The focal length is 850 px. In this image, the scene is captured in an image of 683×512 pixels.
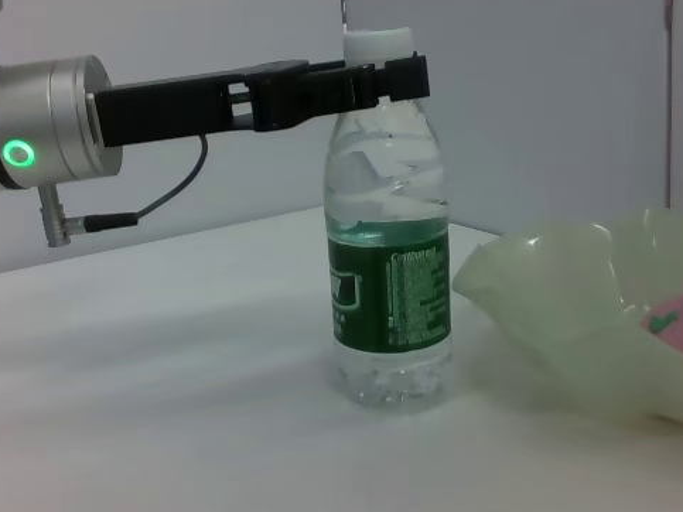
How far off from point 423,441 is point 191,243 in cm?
45.1

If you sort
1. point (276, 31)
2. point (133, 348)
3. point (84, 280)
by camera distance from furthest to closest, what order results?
point (276, 31)
point (84, 280)
point (133, 348)

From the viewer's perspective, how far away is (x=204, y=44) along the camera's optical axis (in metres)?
0.82

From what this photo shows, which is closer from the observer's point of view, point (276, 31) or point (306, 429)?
point (306, 429)

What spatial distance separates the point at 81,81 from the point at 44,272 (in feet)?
1.31

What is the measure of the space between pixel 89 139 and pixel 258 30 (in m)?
0.49

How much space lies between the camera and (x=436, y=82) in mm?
773

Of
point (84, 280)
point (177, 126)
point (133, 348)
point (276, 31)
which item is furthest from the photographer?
point (276, 31)

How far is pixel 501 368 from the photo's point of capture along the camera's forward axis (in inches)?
18.45

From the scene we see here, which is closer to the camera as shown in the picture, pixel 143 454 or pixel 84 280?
pixel 143 454

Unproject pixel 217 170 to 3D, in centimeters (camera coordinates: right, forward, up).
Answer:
(-12.5, 85.6, 8.6)

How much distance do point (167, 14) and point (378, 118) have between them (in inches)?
18.34

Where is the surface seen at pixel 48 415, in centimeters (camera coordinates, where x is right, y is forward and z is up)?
(-15.6, 45.9, -8.5)

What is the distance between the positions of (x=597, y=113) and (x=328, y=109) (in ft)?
0.93

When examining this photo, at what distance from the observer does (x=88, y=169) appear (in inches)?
15.55

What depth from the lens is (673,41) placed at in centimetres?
53.0

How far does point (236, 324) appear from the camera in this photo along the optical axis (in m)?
0.57

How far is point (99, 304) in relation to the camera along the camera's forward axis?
641 mm

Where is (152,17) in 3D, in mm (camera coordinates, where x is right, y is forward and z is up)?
(-176, 791, 222)

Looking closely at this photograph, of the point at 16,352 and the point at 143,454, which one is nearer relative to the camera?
the point at 143,454

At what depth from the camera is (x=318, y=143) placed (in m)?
0.91

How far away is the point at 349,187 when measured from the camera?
1.322ft

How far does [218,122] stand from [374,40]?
0.08 m
